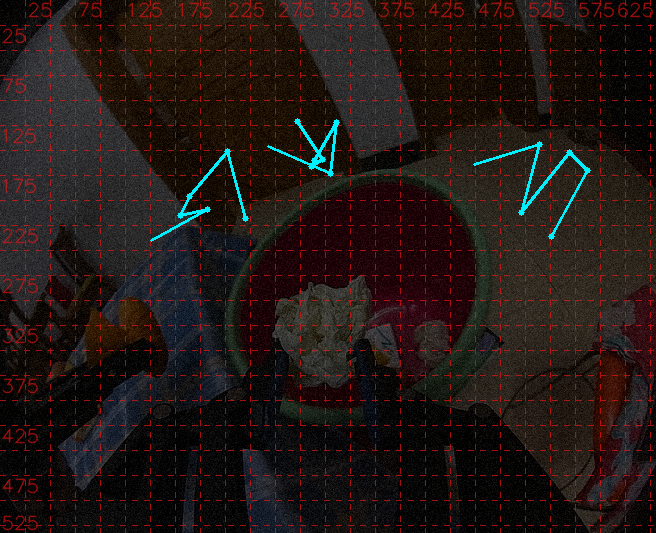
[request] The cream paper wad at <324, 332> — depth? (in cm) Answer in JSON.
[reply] {"estimate_cm": 11.1}
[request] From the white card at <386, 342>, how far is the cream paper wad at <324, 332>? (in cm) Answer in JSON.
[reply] {"estimate_cm": 30.3}
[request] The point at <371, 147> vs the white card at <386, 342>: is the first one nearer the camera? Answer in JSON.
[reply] {"estimate": false}
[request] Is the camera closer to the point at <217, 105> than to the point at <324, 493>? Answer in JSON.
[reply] {"estimate": false}
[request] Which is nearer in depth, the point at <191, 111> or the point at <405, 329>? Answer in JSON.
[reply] {"estimate": "point at <405, 329>"}
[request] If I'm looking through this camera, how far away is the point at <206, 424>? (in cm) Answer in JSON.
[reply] {"estimate_cm": 5.9}
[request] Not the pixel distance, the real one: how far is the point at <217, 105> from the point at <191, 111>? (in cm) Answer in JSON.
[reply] {"estimate_cm": 18.0}
